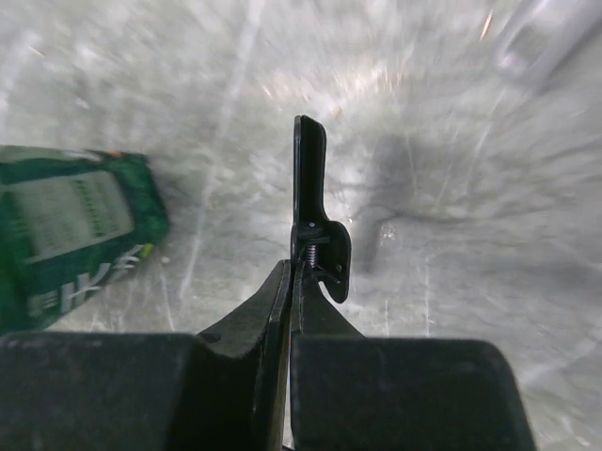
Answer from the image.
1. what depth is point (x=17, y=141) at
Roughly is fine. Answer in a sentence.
It's 350 mm away.
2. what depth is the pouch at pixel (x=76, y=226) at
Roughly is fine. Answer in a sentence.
It's 224 mm away.
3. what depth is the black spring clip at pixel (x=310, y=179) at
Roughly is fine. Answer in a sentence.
It's 144 mm away.
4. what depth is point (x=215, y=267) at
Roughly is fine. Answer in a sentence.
It's 268 mm away.
